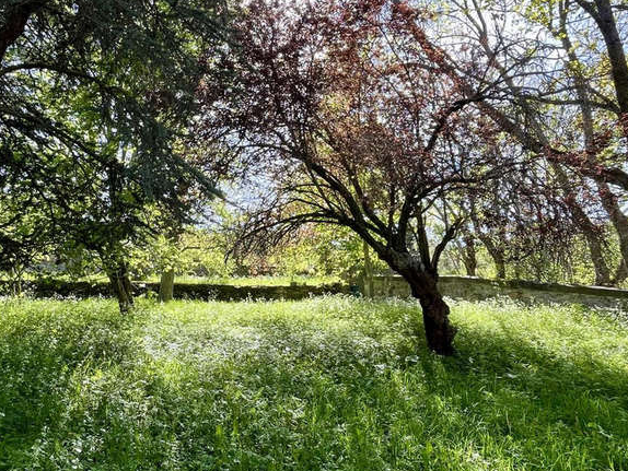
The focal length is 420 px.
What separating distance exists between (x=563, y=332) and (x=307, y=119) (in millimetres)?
6487

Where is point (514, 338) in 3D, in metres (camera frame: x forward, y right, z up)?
(8.50, 3.46, -1.84)

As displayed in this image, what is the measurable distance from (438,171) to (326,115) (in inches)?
70.8

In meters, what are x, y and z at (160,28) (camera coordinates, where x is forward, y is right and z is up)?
(3.97, -1.58, 2.09)

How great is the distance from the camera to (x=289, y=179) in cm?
730

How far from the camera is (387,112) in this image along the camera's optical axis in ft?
21.3

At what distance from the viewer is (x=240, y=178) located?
6.65 m

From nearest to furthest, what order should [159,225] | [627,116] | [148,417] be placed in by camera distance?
[148,417]
[159,225]
[627,116]

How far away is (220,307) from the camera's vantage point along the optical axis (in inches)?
493

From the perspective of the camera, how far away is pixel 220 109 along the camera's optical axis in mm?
5849

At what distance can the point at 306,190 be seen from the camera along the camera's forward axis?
7.43 meters

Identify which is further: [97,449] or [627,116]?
[627,116]

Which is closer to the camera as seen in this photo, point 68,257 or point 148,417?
point 148,417

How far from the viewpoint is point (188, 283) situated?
1727 cm

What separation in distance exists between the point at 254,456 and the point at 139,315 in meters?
6.11

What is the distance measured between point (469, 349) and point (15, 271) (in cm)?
713

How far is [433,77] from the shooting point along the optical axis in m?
6.54

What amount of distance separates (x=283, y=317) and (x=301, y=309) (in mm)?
1466

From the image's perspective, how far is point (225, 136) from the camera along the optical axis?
6121 millimetres

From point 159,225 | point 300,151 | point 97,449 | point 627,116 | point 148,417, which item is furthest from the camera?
point 627,116

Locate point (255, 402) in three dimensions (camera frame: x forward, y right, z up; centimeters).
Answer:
(480, -73, -189)

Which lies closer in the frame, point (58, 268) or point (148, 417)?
point (148, 417)

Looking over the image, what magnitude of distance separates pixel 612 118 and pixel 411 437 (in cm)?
1145
